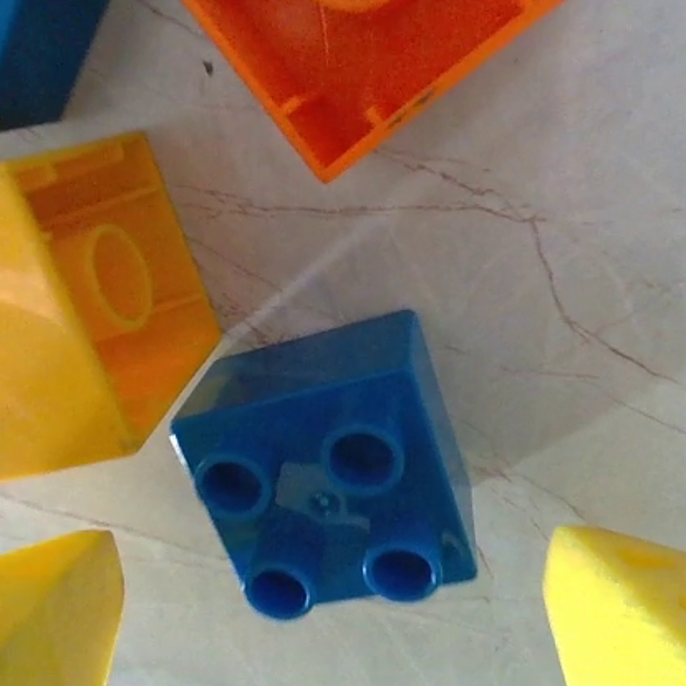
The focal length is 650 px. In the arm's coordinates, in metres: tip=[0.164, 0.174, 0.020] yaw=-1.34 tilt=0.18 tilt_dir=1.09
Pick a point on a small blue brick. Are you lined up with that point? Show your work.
Small blue brick: pixel (328, 473)
Spot straight below the gripper: (330, 562)
Error right in the image ~ 0.001 m
Error up in the image ~ 0.023 m
Image right, in the arm's axes = (cos(yaw), sin(yaw)) = (cos(-1.34), sin(-1.34)) = (0.229, -0.973)
Image up, in the arm's axes = (-sin(yaw), cos(yaw)) = (0.973, 0.229)
Move = error right * image right + error up * image up = 0.001 * (0.229, -0.973) + 0.023 * (0.973, 0.229) = (0.023, 0.004) m
Goal = tip + move = (0.164, 0.174) + (0.023, 0.004) = (0.187, 0.178) m
Length of the move = sqrt(0.023**2 + 0.004**2) = 0.023 m
Lined up (within 0.02 m)? 0.023 >= 0.02, so no
